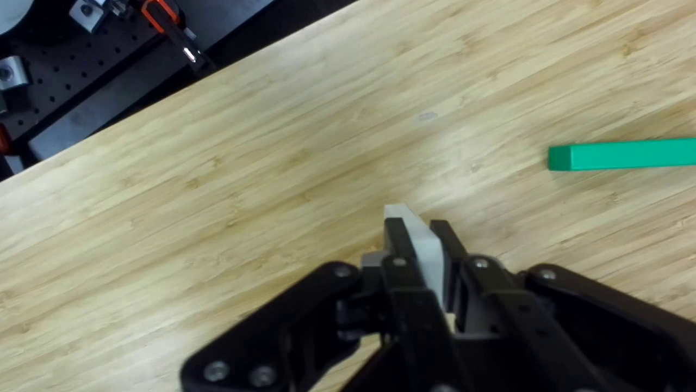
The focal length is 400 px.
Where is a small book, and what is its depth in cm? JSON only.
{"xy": [429, 255], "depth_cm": 14.9}
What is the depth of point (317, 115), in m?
0.262
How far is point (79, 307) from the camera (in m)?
0.286
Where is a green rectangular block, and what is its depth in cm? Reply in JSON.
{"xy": [631, 155], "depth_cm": 22.3}
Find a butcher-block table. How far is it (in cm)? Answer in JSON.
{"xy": [244, 179], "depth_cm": 26.9}
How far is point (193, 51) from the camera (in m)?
0.446
